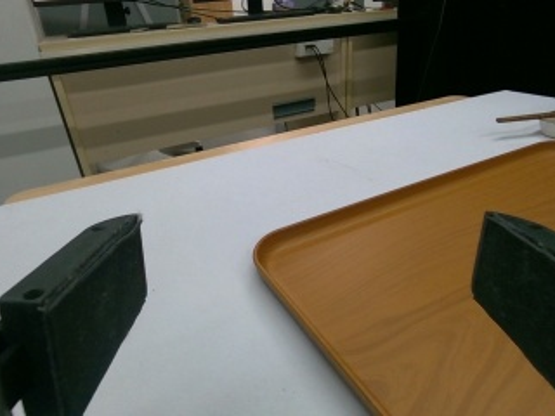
(1) In this picture, how far from the camera is pixel [85, 141]? Give it in cm. Reply in plain English.
Solution: Pixel [85, 141] appears at a camera distance of 131.4 cm.
(2) Depth reading at pixel [59, 370]? Give it in cm. Reply in plain English.
Solution: Pixel [59, 370] has a depth from the camera of 5.9 cm.
(3) distance from camera to pixel [248, 229]? Give it in cm. Reply in plain English.
Solution: Measured from the camera, pixel [248, 229] is 31.4 cm away.
(4) What's the depth to pixel [262, 115]? Give it in cm. Reply in plain English.
Solution: The photo places pixel [262, 115] at a depth of 157.2 cm.
(5) how far apart pixel [85, 141] and pixel [528, 163]
Give it in cm. Reply in plain English.
Solution: In the real scene, pixel [85, 141] and pixel [528, 163] are separated by 133.2 cm, point to point.
(6) Next, the distance between pixel [470, 273] and pixel [500, 364]. Give it in cm. Reply in plain English.
Solution: Pixel [500, 364] lies at a distance from pixel [470, 273] of about 7.1 cm.
(7) Is pixel [470, 273] further back in the scene than pixel [528, 163]?
Solution: No.
(8) How distant is pixel [59, 370] from pixel [248, 229]? Give it in cm. Reply in plain English.
Solution: Taking depth into account, pixel [248, 229] and pixel [59, 370] are 25.5 cm apart.
